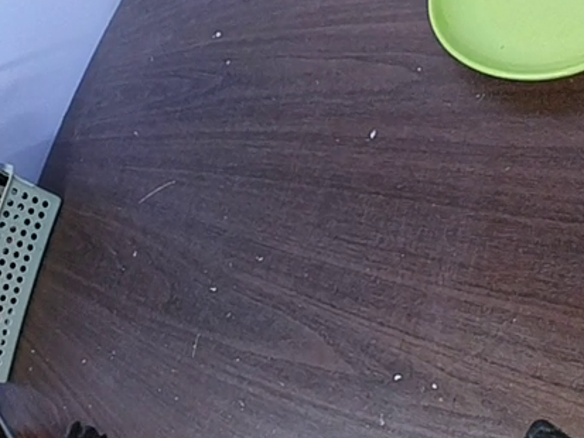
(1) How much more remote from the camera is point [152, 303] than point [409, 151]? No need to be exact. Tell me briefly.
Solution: Point [152, 303] sits 110 millimeters further back.
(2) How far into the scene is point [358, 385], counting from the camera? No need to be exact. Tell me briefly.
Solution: Somewhere near 253 millimeters.
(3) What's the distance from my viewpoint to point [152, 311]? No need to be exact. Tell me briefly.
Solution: Maybe 389 millimeters.
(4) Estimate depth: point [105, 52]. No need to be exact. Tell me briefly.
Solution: It's 681 millimeters away.
